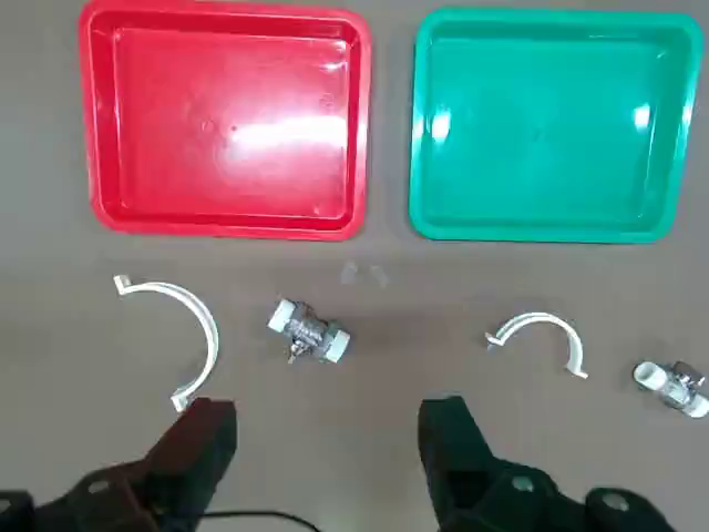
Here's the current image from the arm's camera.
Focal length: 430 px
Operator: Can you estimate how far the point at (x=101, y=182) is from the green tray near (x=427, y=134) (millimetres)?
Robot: 401mm.
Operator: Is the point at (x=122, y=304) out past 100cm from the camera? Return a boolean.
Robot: False
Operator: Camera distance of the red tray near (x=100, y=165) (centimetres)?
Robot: 51.5cm.
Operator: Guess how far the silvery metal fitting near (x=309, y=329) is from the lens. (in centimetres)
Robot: 53.5cm.
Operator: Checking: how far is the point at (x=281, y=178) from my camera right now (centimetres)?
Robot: 54.1cm.
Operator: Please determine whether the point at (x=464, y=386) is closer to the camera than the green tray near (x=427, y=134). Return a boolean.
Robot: False
